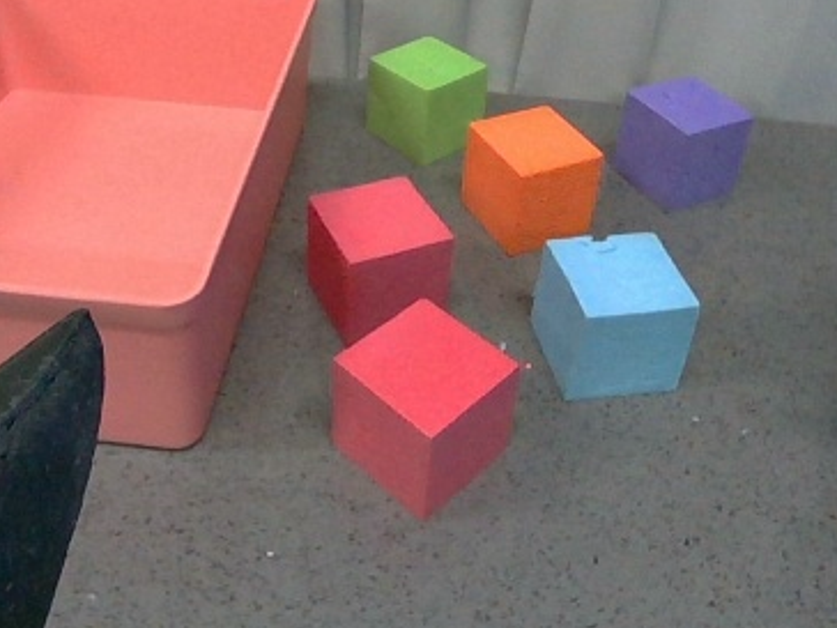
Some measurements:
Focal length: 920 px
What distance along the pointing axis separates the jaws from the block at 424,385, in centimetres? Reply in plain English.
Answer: Looks like 21.7 cm.
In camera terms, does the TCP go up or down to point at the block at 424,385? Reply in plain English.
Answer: Down, as the camera sees it.
